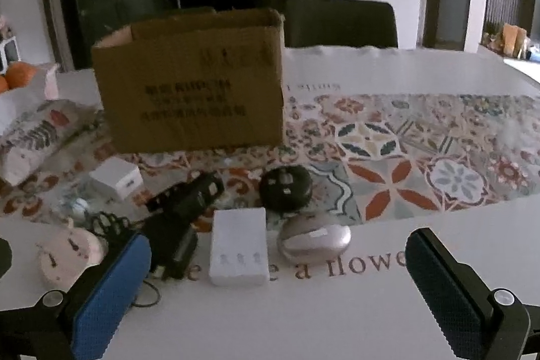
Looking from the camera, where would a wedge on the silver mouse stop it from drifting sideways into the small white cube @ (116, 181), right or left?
left
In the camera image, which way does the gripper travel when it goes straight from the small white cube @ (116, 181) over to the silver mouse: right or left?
right
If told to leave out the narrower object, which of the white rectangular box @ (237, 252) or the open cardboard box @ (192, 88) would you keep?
the open cardboard box
